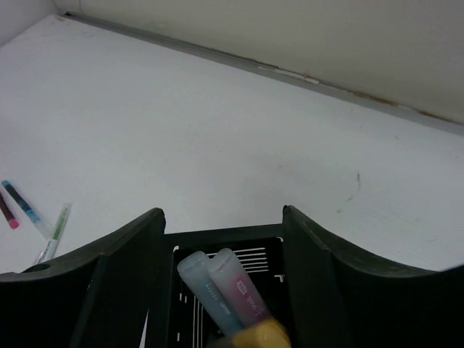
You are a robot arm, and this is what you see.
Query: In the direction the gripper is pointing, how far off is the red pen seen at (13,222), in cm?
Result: 12.0 cm
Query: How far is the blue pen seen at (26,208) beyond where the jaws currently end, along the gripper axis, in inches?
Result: 5.5 in
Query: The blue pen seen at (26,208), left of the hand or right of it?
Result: left
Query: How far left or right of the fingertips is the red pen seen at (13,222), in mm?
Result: 296 mm to the left
